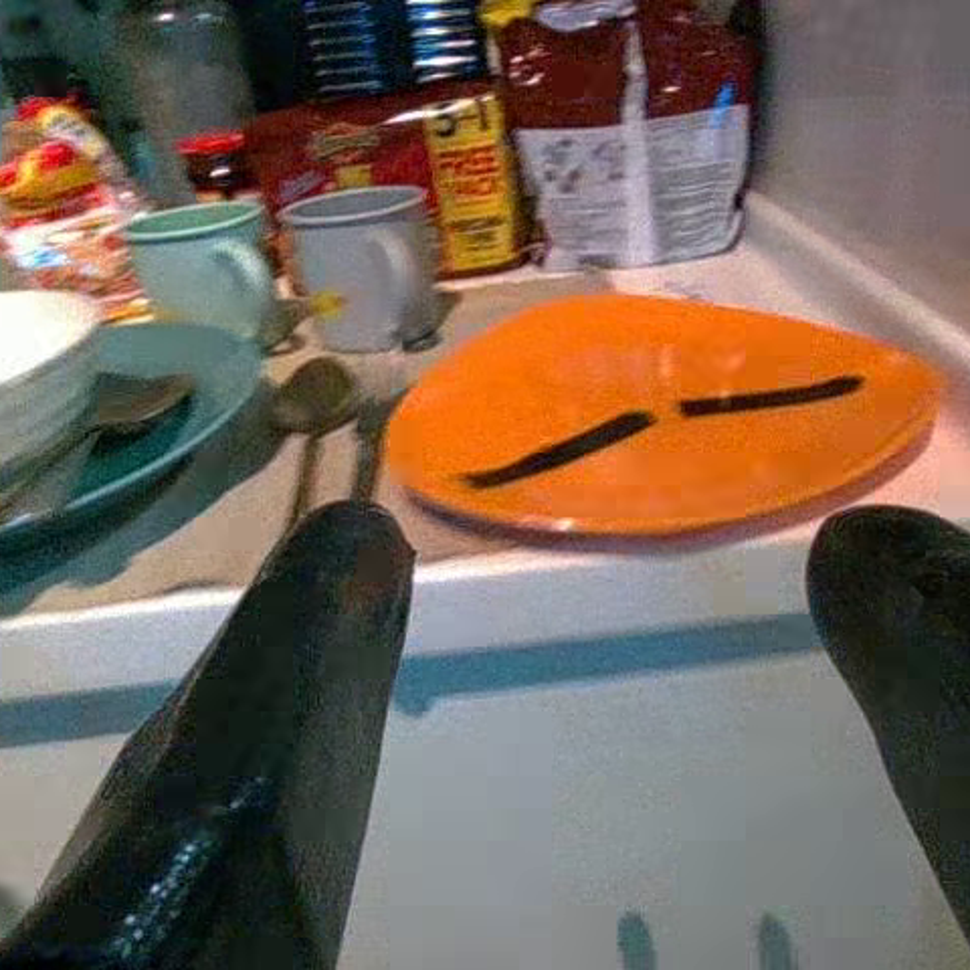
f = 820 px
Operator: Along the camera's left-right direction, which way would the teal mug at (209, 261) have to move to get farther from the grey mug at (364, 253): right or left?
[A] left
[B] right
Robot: A
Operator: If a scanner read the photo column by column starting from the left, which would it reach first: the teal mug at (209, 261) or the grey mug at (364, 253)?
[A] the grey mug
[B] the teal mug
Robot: B
